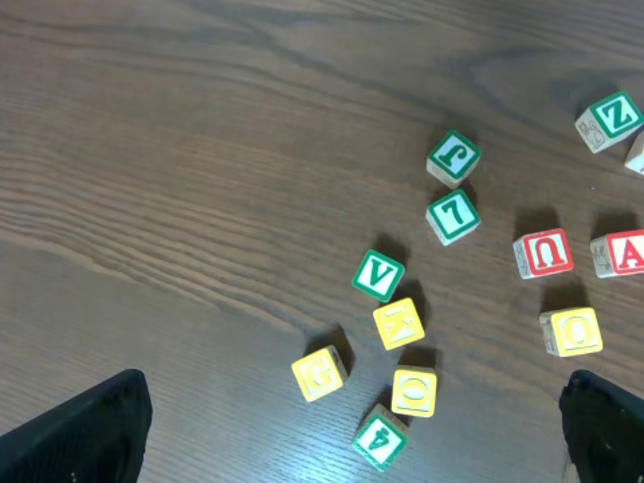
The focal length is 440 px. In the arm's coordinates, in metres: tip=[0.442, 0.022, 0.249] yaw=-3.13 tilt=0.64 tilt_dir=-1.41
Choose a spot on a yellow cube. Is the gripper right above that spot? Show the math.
Yellow cube: at (397, 319)
Going straight down, the gripper lands at: (383, 344)
Gap right in the image ≈ 0.011 m
Gap up in the image ≈ 0.018 m
Image right, in the arm's axes = (cos(yaw), sin(yaw)) = (cos(-3.13), sin(-3.13)) = (-1.000, -0.012)
Image up, in the arm's axes = (-sin(yaw), cos(yaw)) = (0.012, -1.000)
Move = gap right × image right + gap up × image up = 0.011 × (-1.000, -0.012) + 0.018 × (0.012, -1.000) = (-0.011, -0.018) m
Goal = tip + move = (0.442, 0.022) + (-0.011, -0.018) = (0.431, 0.004) m
Distance to move = √((-0.011)² + (-0.018)²) = 0.021 m
Lined up (within 0.02 m)? 0.021 ≥ 0.02, so no
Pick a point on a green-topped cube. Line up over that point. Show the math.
Green-topped cube: at (451, 213)
Going straight down, the gripper lands at: (383, 344)
Gap right in the image ≈ 0.051 m
Gap up in the image ≈ 0.095 m
Image right, in the arm's axes = (cos(yaw), sin(yaw)) = (cos(-3.13), sin(-3.13)) = (-1.000, -0.012)
Image up, in the arm's axes = (-sin(yaw), cos(yaw)) = (0.012, -1.000)
Move = gap right × image right + gap up × image up = 0.051 × (-1.000, -0.012) + 0.095 × (0.012, -1.000) = (-0.050, -0.096) m
Goal = tip + move = (0.442, 0.022) + (-0.050, -0.096) = (0.392, -0.074) m
Distance to move = √((-0.050)² + (-0.096)²) = 0.108 m
Lined up to begin with (within 0.02 m)? 0.108 ≥ 0.02, so no
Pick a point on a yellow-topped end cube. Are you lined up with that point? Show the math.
Yellow-topped end cube: at (317, 369)
Going straight down, the gripper lands at: (383, 344)
Gap right in the image ≈ -0.048 m
Gap up in the image ≈ -0.018 m
Image right, in the arm's axes = (cos(yaw), sin(yaw)) = (cos(-3.13), sin(-3.13)) = (-1.000, -0.012)
Image up, in the arm's axes = (-sin(yaw), cos(yaw)) = (0.012, -1.000)
Move = gap right × image right + gap up × image up = -0.048 × (-1.000, -0.012) + (-0.018) × (0.012, -1.000) = (0.048, 0.019) m
Goal = tip + move = (0.442, 0.022) + (0.048, 0.019) = (0.490, 0.041) m
Distance to move = √(0.048² + 0.019²) = 0.052 m
Lined up (within 0.02 m)? 0.052 ≥ 0.02, so no
